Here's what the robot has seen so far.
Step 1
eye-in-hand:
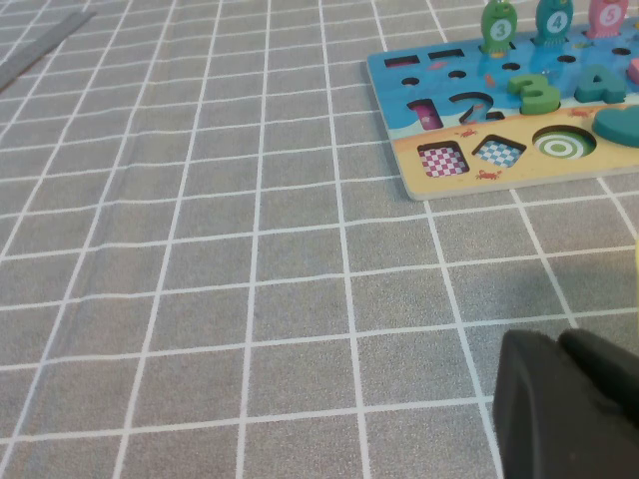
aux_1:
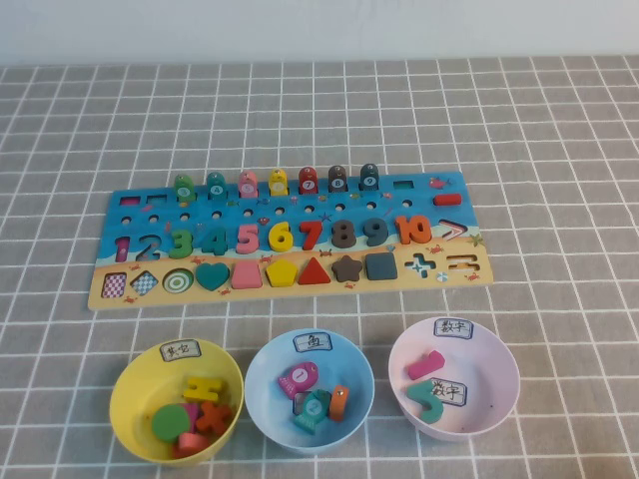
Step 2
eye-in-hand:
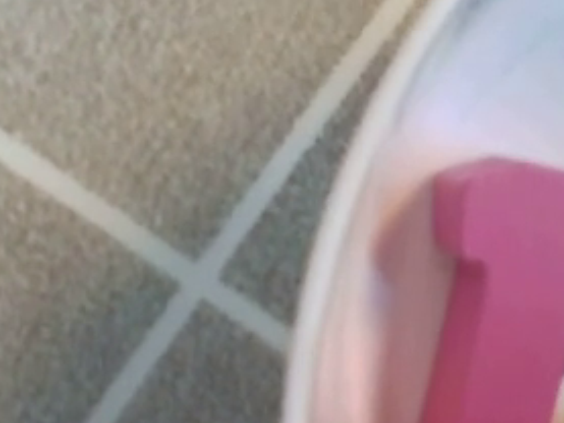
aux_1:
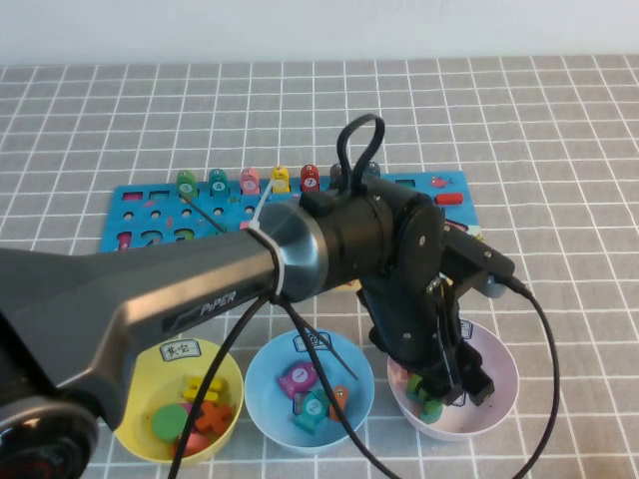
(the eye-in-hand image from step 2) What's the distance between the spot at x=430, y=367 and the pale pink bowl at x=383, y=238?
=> 0.015 meters
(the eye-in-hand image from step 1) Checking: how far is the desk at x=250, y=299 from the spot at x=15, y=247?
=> 0.146 meters
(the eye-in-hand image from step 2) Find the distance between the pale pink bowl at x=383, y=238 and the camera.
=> 0.133 meters
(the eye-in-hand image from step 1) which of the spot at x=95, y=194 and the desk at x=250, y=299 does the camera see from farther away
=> the spot at x=95, y=194
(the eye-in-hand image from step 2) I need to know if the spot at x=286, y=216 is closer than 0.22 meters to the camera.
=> yes
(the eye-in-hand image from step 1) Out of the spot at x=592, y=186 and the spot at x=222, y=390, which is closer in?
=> the spot at x=222, y=390
